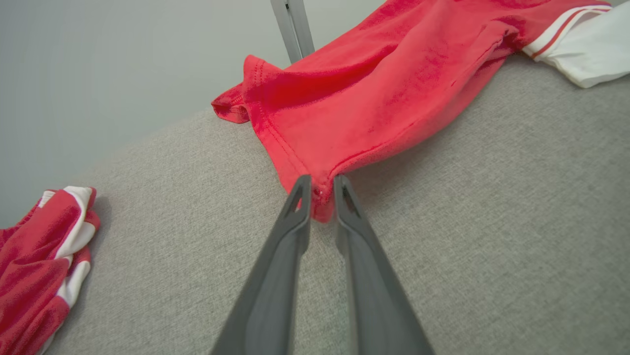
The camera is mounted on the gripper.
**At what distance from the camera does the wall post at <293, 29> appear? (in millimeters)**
around 607mm

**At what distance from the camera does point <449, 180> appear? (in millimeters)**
around 155mm

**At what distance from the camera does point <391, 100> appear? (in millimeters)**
around 176mm

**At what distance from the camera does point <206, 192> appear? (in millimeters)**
around 204mm

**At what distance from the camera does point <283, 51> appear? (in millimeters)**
around 628mm

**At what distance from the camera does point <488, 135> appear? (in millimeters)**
around 171mm

